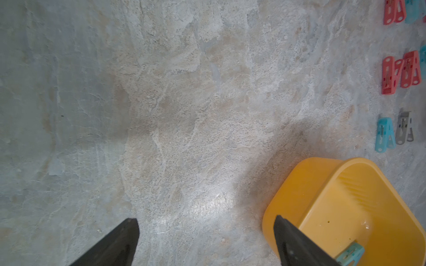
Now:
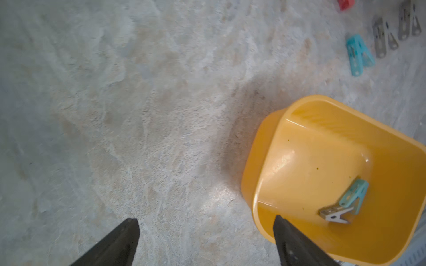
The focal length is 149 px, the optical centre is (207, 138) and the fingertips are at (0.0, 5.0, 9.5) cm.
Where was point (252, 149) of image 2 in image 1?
[283, 184]
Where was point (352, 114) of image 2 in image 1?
[387, 186]
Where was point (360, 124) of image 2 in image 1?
[386, 197]
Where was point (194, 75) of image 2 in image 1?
[257, 96]
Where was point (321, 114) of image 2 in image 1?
[353, 175]
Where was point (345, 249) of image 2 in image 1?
out of view
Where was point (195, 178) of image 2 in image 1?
[223, 194]
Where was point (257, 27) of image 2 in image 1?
[320, 78]
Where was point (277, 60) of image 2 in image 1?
[326, 113]
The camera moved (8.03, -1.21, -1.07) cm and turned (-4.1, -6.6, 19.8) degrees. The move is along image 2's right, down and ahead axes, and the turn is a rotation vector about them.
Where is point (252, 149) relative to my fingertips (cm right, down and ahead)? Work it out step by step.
Match in image 1: (283, 184)
Lens distortion: small
Corrected for the turn = (283, 184) rotated by (4.1, 6.6, -19.8) degrees = (315, 143)
Disparity in x = 315 − 252 = 63 px
Pixels from centre = 315 − 207 = 108 px
Depth = (focal length × move right − pixels from centre × move ahead) / disparity = (149 × 8.03 − 108 × (-1.07)) / 63 = (1196.47 − (-115.56)) / 63 = 1312.03 / 63 = 20.8 cm
Right of the camera ≈ 6.2 cm
Down from the camera ≈ 1.4 cm
From the fingertips = (right, down, depth) − fingertips = (6.2, 1.4, 20.8) − (0.0, 5.0, 9.5) = (6.2, -3.6, 11.3) cm
Between the fingers? no
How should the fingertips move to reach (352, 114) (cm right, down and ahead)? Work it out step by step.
Match in image 1: (387, 186)
Lens distortion: small
Corrected for the turn = (387, 186) rotated by (4.1, 6.6, -19.8) degrees = (440, 105)
Disparity in x = 440 − 352 = 88 px
Pixels from centre = 440 − 207 = 233 px
Depth = (focal length × move right − pixels from centre × move ahead) / disparity = (149 × 8.03 − 233 × (-1.07)) / 88 = (1196.47 − (-249.31)) / 88 = 1445.78 / 88 = 16.4 cm
Right of the camera = (x − centre x) × depth / focal length = (352 − 207) × 16.4 / 149 = 16.0 cm
Down from the camera = (y − centre y) × depth / focal length = (114 − 138) × 16.4 / 149 = -2.6 cm
From the fingertips = (right, down, depth) − fingertips = (16.0, -2.6, 16.4) − (0.0, 5.0, 9.5) = (16.0, -7.6, 6.9) cm
Between the fingers? no
